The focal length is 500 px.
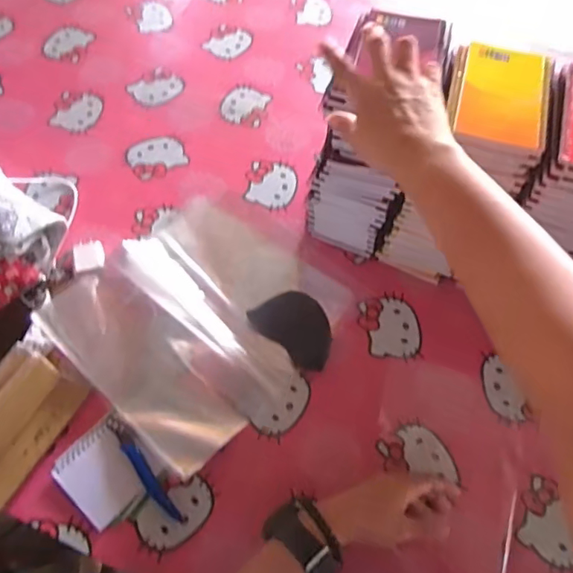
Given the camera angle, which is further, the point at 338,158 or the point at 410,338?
the point at 410,338

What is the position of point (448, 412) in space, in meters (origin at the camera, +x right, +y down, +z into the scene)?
(0.182, 0.142, 0.567)

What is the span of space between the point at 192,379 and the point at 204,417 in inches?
1.85

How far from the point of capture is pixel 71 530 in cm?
50.2

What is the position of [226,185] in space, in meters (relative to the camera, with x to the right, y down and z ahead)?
(-0.084, -0.141, 0.705)

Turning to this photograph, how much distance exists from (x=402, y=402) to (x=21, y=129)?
650 millimetres

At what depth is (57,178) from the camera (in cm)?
69.5

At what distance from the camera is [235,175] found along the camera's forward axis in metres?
0.713

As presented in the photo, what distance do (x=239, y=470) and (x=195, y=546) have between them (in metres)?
0.083

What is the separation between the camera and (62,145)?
72.5cm

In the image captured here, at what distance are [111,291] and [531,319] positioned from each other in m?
0.465

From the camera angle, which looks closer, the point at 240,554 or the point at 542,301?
the point at 542,301

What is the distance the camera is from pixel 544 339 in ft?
0.972

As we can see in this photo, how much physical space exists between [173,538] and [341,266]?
1.199 ft

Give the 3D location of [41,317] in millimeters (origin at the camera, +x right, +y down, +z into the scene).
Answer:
(-272, 34, 560)

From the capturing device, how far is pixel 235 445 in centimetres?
54.6

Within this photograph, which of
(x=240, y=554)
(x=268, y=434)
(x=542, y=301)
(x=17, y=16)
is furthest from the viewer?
(x=17, y=16)

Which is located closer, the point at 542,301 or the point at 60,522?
the point at 542,301

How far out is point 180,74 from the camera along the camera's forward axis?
0.806m

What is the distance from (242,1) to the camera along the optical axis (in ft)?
2.933

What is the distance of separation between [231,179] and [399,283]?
274 mm

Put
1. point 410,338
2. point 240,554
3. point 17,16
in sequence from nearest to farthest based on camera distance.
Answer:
1. point 240,554
2. point 410,338
3. point 17,16

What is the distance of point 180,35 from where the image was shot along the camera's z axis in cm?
84.6
